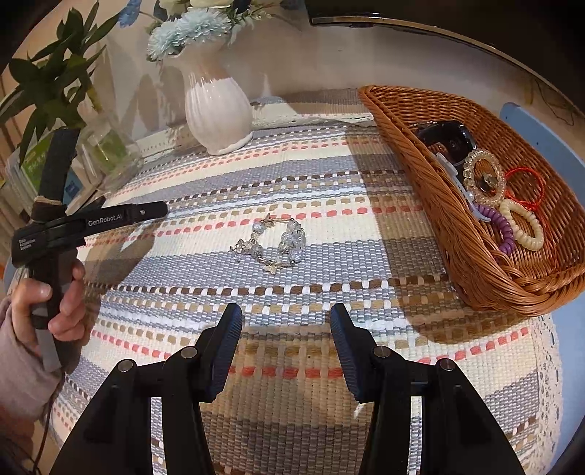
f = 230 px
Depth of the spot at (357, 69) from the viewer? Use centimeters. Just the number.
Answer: 27.8
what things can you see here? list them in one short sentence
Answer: there's a basket of bracelets and a watch, a beaded bracelet on a striped cloth, a vase of flowers, a leafy plant, a hand and some black grippers.
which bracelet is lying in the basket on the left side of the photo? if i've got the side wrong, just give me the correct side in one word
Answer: right
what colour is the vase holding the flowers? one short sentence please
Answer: the vase is white.
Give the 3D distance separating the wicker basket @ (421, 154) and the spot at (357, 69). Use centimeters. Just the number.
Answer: 30.2
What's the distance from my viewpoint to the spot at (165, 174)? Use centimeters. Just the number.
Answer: 31.5
